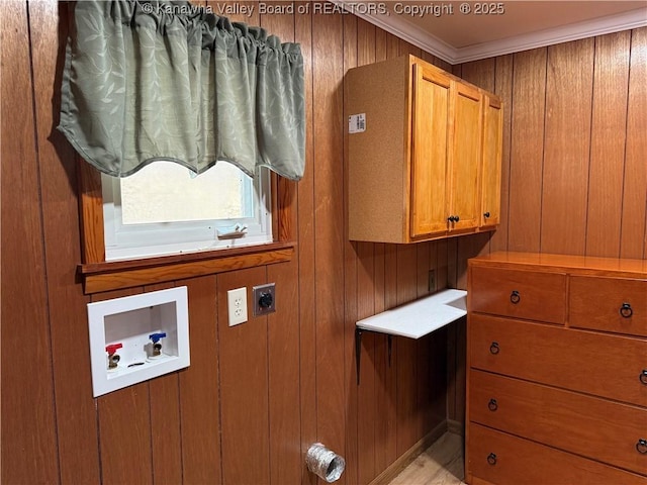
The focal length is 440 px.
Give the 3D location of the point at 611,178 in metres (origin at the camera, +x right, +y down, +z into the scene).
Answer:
(1.50, -0.33, 2.30)

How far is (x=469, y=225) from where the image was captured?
2.30 m

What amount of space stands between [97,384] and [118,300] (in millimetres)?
230

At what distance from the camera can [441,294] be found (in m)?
2.68

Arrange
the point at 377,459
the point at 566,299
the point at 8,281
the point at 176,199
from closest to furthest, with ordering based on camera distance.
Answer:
the point at 8,281 < the point at 176,199 < the point at 566,299 < the point at 377,459

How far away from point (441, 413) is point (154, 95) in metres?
2.61

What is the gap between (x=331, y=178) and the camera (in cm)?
193

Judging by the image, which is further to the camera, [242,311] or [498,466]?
[498,466]

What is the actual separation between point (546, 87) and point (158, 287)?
91.0 inches

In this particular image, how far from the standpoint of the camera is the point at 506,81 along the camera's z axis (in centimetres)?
259

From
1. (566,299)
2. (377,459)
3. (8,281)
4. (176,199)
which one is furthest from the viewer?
(377,459)

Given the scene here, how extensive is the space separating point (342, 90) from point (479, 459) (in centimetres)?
199

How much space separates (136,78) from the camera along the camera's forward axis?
119 centimetres

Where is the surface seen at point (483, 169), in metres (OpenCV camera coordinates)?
(0.86, -0.39, 2.37)

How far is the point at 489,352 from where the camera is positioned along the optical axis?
223 cm

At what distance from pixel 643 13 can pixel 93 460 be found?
2.90m

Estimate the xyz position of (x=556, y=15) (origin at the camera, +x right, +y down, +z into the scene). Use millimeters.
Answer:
(1157, -1127, 2188)

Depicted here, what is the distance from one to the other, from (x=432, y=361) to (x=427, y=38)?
6.27 feet

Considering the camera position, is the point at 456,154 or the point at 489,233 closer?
the point at 456,154

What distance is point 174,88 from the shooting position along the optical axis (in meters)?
1.25

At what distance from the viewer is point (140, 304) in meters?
1.27

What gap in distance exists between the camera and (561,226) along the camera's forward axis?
2.47 metres

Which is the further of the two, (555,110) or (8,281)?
(555,110)
